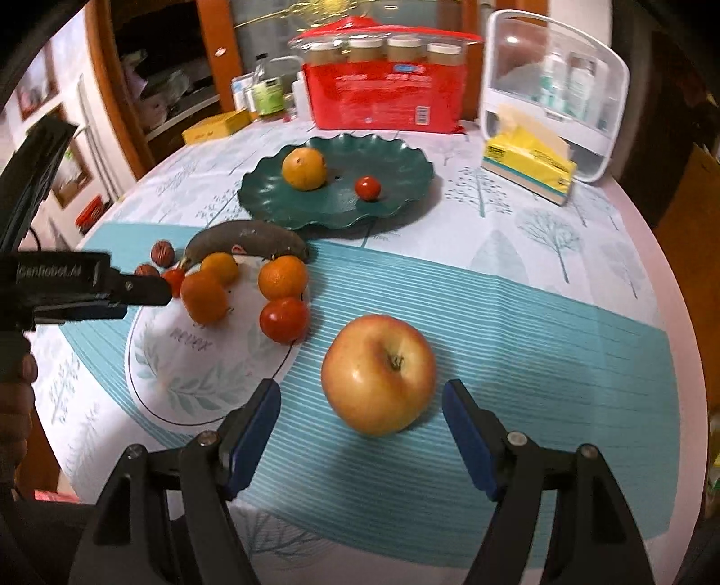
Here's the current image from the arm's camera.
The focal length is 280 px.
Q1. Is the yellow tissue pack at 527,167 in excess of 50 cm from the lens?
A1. no

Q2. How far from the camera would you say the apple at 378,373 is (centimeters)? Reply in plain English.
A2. Its depth is about 12.3 cm.

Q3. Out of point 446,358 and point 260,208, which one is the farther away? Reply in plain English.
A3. Farther: point 260,208

